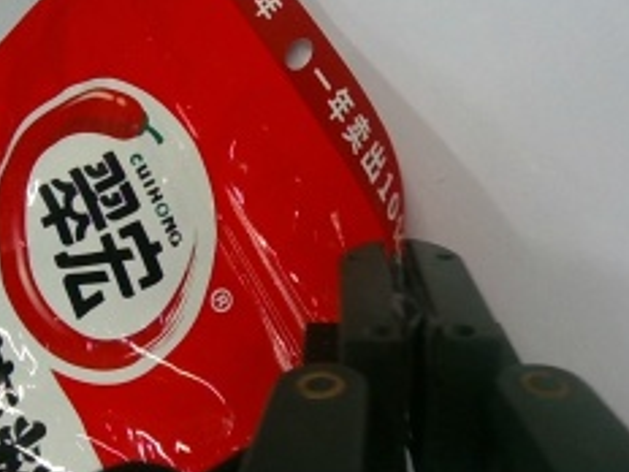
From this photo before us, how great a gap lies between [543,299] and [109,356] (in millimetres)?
99

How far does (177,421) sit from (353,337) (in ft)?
0.230

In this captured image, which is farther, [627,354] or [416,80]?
[416,80]

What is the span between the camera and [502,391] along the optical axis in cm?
6.9

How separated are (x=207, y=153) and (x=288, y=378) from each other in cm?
8.5

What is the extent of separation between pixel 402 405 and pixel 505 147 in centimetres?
6.8

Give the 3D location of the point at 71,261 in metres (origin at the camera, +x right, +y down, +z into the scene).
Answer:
(-0.062, 0.007, 0.153)

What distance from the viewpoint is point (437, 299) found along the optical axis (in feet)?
0.273

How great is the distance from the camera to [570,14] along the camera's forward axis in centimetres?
12.4

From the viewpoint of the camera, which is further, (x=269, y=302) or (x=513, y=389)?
(x=269, y=302)

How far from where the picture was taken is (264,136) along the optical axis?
5.57 inches

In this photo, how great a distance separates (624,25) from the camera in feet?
0.392

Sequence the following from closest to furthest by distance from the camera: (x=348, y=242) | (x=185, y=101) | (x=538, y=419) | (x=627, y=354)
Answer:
(x=538, y=419) → (x=627, y=354) → (x=348, y=242) → (x=185, y=101)

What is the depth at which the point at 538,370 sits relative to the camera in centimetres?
7.3

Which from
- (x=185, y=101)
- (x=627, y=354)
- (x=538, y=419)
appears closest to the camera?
(x=538, y=419)

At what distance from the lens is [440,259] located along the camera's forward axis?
0.334 ft

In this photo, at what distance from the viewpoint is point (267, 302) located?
0.428 ft

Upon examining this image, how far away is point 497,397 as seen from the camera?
2.72 inches

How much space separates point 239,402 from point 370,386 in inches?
2.26

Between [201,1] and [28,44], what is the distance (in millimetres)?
62

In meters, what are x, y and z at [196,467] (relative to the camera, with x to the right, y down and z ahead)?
(-0.026, 0.051, 0.128)

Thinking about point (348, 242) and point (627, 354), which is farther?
point (348, 242)

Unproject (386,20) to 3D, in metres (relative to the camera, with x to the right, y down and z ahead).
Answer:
(0.017, -0.052, 0.142)
